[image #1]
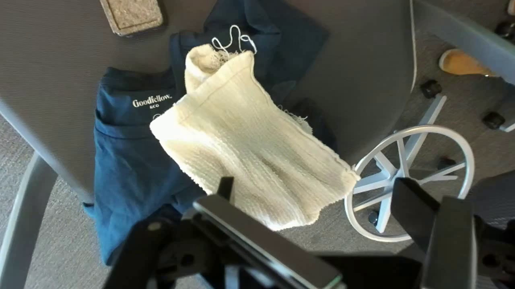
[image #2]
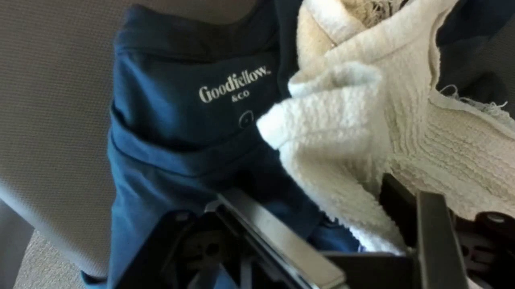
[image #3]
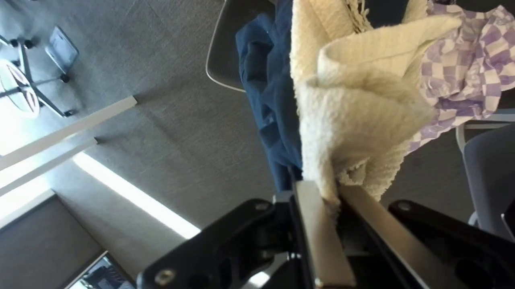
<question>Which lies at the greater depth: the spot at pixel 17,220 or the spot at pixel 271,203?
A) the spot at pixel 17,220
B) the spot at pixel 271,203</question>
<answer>A) the spot at pixel 17,220</answer>
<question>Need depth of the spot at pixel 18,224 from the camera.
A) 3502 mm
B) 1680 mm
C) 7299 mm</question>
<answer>A) 3502 mm</answer>
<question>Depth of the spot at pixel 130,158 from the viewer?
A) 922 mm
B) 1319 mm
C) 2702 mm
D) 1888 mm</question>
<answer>C) 2702 mm</answer>
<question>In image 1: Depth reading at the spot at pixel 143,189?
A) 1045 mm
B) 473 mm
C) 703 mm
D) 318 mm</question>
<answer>D) 318 mm</answer>
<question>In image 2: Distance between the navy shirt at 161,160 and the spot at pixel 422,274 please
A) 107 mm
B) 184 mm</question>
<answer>A) 107 mm</answer>
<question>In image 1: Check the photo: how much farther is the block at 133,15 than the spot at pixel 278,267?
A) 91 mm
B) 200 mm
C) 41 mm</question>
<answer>B) 200 mm</answer>
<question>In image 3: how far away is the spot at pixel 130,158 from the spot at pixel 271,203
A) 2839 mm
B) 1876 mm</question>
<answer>A) 2839 mm</answer>
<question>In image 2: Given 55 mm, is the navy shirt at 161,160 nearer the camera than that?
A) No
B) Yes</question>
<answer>A) No</answer>
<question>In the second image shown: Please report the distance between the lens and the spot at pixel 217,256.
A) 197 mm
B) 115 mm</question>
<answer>B) 115 mm</answer>
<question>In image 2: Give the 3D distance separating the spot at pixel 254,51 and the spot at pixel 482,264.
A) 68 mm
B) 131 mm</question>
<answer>B) 131 mm</answer>
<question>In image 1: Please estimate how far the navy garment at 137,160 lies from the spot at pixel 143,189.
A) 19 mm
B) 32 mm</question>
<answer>B) 32 mm</answer>
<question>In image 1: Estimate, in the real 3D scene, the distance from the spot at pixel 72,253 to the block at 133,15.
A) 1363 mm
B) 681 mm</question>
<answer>A) 1363 mm</answer>
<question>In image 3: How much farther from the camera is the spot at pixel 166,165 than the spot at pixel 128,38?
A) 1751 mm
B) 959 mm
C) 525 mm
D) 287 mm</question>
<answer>C) 525 mm</answer>
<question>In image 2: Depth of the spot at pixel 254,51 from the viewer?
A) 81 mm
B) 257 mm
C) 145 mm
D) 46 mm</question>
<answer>C) 145 mm</answer>
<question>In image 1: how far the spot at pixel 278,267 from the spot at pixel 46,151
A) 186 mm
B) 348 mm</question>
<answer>B) 348 mm</answer>
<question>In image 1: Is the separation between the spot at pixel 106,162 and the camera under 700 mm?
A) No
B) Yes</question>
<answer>B) Yes</answer>
